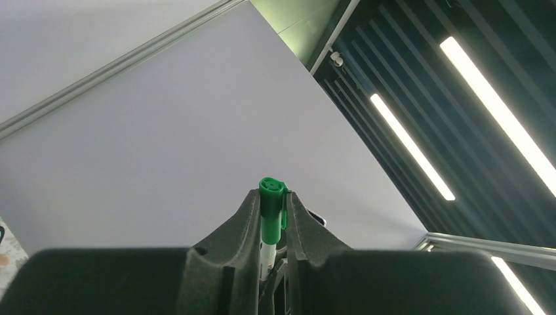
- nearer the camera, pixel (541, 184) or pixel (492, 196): Pixel (541, 184).
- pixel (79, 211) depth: 79 centimetres.
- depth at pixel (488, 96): 182 centimetres.
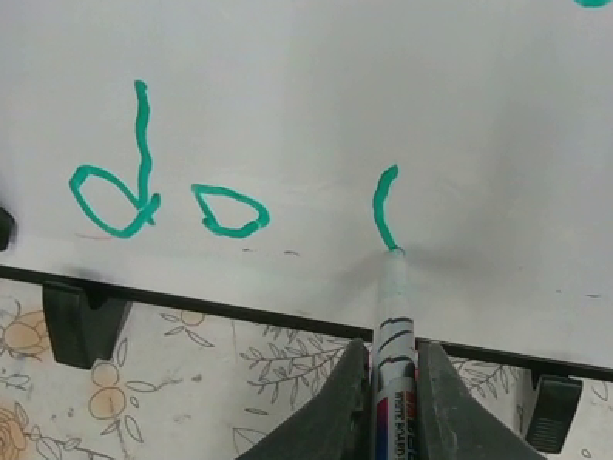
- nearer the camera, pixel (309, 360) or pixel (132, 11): Pixel (132, 11).
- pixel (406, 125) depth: 17 centimetres.
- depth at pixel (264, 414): 24 centimetres.
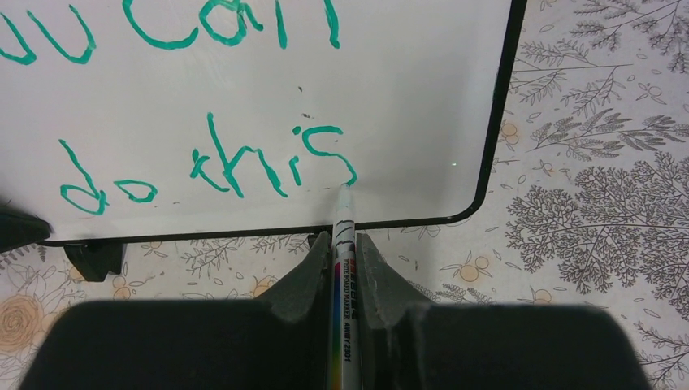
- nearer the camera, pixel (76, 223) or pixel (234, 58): Pixel (234, 58).
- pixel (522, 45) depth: 27 centimetres.
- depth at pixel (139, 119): 17 centimetres.
